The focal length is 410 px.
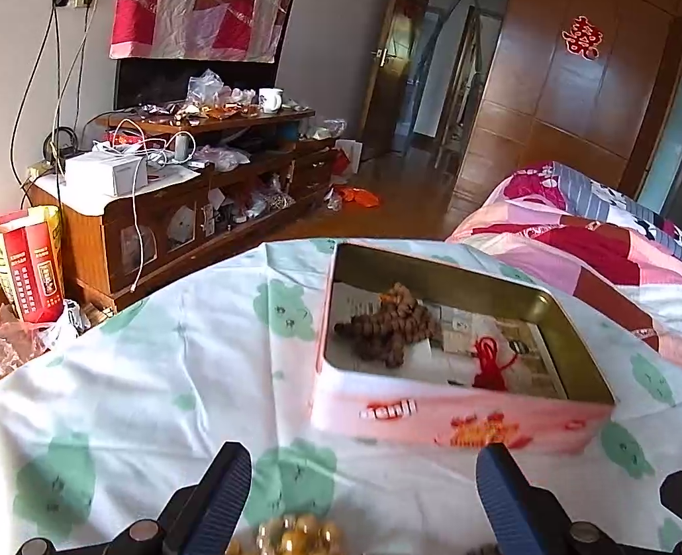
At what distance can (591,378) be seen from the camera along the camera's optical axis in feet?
0.809

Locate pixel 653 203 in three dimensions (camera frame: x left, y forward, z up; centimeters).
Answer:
(-283.5, 291.0, 81.4)

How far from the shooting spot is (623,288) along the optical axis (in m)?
0.691

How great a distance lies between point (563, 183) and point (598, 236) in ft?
1.742

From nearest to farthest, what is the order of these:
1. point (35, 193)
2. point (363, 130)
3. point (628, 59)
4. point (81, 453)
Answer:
point (81, 453), point (35, 193), point (628, 59), point (363, 130)

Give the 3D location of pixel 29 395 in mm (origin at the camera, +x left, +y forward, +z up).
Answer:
(185, 180, -59)

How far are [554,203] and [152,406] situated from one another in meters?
1.343

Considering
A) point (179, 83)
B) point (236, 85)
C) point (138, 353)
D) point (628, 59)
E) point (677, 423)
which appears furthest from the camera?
point (628, 59)

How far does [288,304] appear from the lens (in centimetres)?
30.9

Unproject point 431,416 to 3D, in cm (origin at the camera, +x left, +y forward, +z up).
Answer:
(-4.9, 20.7, -7.4)

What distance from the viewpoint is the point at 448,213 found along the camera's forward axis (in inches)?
107.50

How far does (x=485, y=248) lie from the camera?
76.6 centimetres

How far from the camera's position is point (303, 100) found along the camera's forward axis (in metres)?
2.341

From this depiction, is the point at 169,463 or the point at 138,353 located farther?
the point at 138,353

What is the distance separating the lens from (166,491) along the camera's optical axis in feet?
0.520

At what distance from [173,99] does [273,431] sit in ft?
4.982

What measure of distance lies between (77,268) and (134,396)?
113.3cm

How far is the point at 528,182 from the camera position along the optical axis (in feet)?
4.616

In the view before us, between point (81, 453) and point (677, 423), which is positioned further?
point (677, 423)

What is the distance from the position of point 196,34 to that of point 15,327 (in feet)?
3.811

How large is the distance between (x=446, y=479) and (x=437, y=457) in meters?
0.015

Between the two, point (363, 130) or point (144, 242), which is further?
point (363, 130)

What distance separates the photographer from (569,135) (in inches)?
100.30
